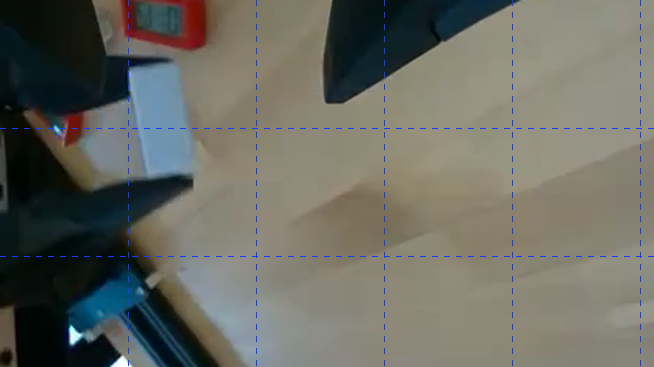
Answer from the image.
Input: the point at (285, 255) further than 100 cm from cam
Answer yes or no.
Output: no
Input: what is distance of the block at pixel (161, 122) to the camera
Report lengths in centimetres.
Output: 15.4
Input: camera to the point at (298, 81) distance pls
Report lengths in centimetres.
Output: 31.5
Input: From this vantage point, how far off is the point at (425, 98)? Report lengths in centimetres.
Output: 28.5
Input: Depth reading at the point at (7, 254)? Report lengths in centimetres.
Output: 15.5
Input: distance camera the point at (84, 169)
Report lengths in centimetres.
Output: 47.3
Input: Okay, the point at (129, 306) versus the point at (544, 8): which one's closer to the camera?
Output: point at (544, 8)
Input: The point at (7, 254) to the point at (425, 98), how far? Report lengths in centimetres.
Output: 21.7
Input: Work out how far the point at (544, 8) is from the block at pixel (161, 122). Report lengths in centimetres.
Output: 18.3
